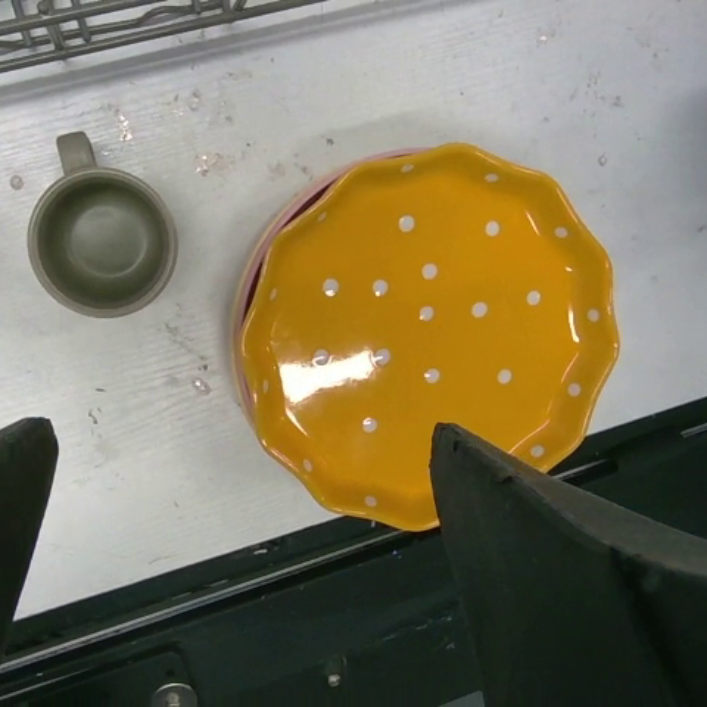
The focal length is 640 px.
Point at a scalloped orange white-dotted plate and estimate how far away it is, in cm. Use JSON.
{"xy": [429, 320], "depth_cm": 33.1}
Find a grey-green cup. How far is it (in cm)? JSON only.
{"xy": [103, 246], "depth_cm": 33.1}
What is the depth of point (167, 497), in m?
0.38
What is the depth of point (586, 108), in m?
0.38
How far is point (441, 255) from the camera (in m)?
0.32
